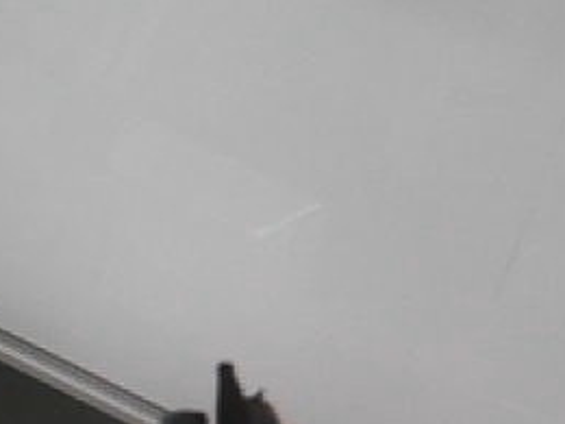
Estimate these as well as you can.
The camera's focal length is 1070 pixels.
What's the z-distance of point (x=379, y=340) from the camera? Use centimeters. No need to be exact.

Point (x=379, y=340) is at a depth of 44 centimeters.

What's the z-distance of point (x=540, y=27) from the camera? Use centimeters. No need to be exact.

Point (x=540, y=27) is at a depth of 36 centimeters.

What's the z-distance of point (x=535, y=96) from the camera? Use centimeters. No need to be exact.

Point (x=535, y=96) is at a depth of 37 centimeters.

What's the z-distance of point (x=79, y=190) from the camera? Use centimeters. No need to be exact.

Point (x=79, y=190) is at a depth of 44 centimeters.

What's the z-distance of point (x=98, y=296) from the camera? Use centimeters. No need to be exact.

Point (x=98, y=296) is at a depth of 47 centimeters.

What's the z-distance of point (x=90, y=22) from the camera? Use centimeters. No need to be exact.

Point (x=90, y=22) is at a depth of 40 centimeters.

